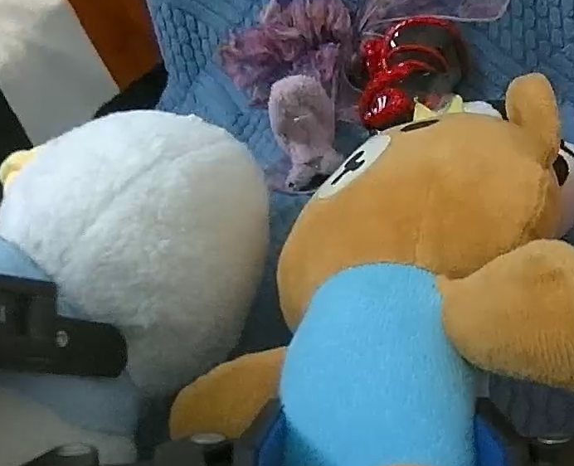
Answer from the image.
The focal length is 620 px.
Between the point at [553, 72] and the bear plush near [389, 365], which is nearer the lens? -> the bear plush near [389, 365]
Which sits closer to the camera, the point at [452, 400] or the point at [311, 13], in this frame? -> the point at [452, 400]
Please tell me the depth of the point at [385, 461] as seen from the camera. -> approx. 4.0 inches
I'd like the distance from the camera to the point at [536, 31]. -> approx. 13.2 inches
What's the z-distance of the point at [412, 322] from the camera? -> approx. 5.0 inches
Please compute the straight-line distance between the bear plush near [389, 365] and the point at [311, 13]. -> approx. 12.1 inches
depth from camera for the point at [143, 36] -> approx. 20.2 inches
So how far is the point at [553, 72] from the point at [452, 400]? -> approx. 11.7 inches
